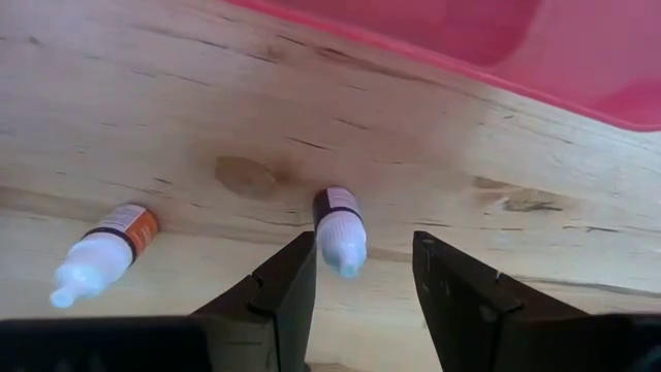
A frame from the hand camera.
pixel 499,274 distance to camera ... 2.9 in
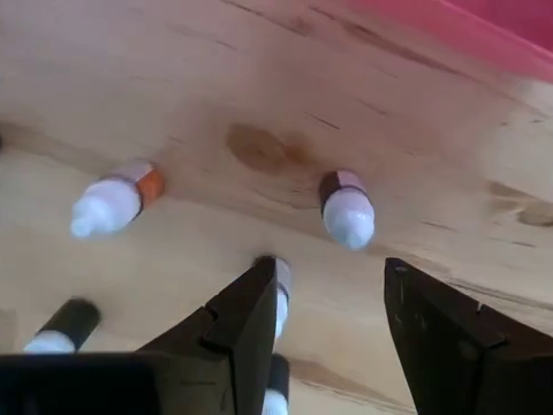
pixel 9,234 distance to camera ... 6.9 in
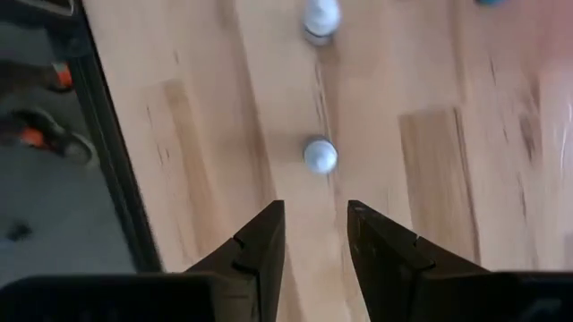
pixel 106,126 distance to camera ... 7.5 in
